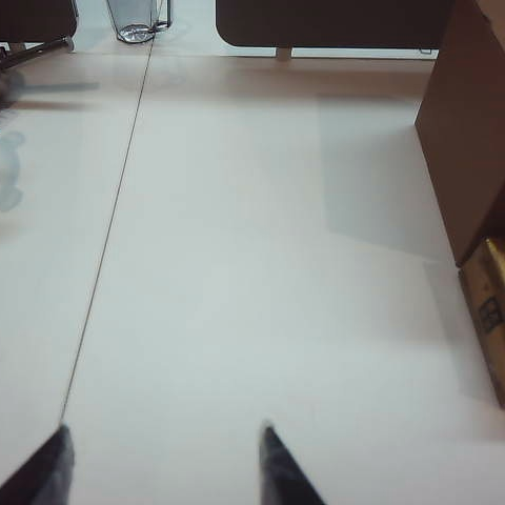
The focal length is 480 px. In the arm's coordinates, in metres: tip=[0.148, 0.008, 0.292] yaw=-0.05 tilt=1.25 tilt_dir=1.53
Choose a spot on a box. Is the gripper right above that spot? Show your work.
Box: at (486, 137)
Where the gripper would land: below the picture
Offset right in the picture ≈ 0.241 m
Offset up in the picture ≈ 0.327 m
Picture right, in the arm's axes = (cos(yaw), sin(yaw)) = (cos(-0.05), sin(-0.05)) = (0.999, -0.050)
Picture up, in the arm's axes = (-sin(yaw), cos(yaw)) = (0.050, 0.999)
Move = offset right × picture right + offset up × picture up = 0.241 × (0.999, -0.050) + 0.327 × (0.050, 0.999) = (0.257, 0.315) m
New position = tip + move = (0.148, 0.008) + (0.257, 0.315) = (0.405, 0.323) m
Length of the move = √(0.257² + 0.315²) = 0.407 m
Lined up (within 0.02 m)? 0.407 ≥ 0.02, so no
